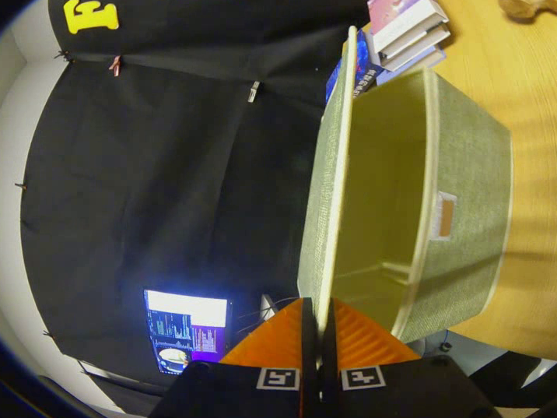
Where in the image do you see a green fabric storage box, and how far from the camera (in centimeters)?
(465, 209), 17.7 centimeters

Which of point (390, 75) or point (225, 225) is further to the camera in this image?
point (225, 225)

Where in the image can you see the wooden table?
[539, 108]

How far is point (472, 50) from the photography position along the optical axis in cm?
24.2

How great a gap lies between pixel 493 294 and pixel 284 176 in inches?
36.74

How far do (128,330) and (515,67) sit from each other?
148.4cm

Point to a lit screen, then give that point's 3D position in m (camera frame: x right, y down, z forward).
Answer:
[187, 330], at (-0.389, 0.563, 0.887)

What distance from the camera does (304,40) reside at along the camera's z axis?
0.771m

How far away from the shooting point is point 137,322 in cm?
89.0

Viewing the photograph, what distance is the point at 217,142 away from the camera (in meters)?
0.997

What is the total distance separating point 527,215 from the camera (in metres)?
0.188

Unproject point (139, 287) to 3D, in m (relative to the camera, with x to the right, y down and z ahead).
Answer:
(-0.594, 0.377, 0.913)

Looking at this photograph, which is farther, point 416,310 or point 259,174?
point 259,174

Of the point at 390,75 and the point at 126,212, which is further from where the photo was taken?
the point at 126,212

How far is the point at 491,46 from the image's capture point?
0.203 metres

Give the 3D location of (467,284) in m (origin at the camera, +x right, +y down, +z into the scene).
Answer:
(0.185, 0.092, 0.195)

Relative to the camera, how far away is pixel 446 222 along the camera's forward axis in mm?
168

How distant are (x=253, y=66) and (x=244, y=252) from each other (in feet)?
2.950

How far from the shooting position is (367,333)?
100 millimetres

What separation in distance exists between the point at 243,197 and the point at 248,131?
318 mm
